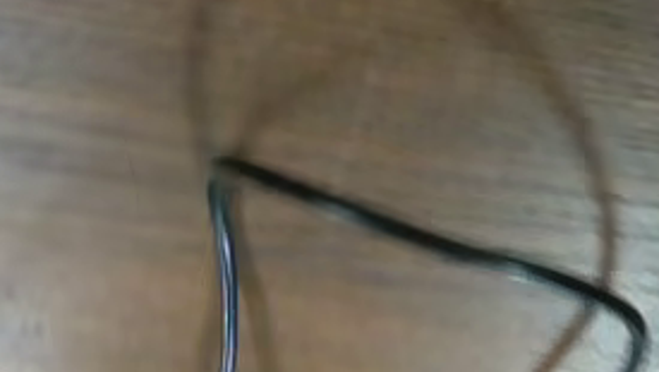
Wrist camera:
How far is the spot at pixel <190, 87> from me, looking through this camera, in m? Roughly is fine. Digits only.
0.14
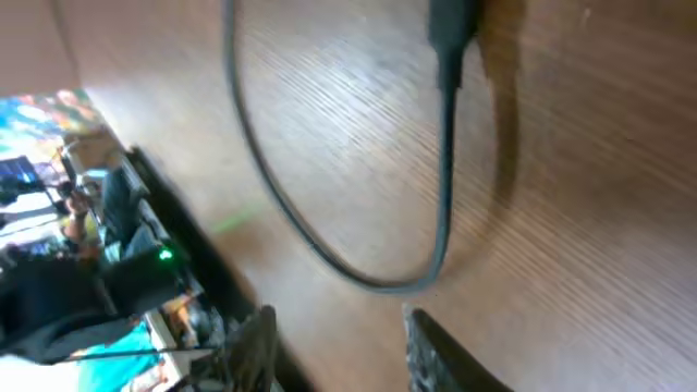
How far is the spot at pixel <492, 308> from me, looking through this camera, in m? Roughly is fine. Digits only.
0.12
